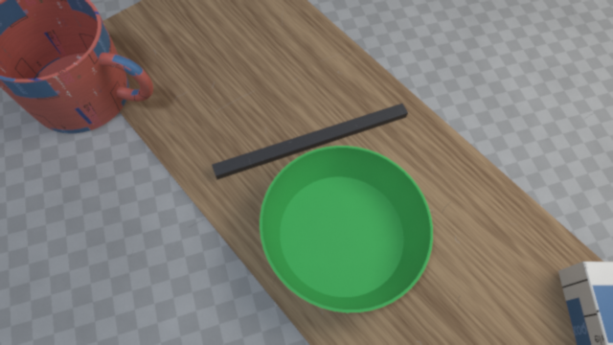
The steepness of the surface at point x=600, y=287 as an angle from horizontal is 0 deg.
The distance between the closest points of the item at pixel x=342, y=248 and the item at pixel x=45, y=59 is 13 centimeters.
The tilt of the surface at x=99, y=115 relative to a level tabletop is 86 deg.
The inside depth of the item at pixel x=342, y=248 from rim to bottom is 3 centimeters.
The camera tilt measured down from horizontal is 65 deg.
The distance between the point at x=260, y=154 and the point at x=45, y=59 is 22 centimeters.
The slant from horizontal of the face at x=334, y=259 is 0 deg.
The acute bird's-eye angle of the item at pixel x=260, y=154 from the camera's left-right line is 22 deg.
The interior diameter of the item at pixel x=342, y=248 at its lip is 13 centimeters.
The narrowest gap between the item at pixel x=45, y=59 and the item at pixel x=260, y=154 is 8 centimeters.
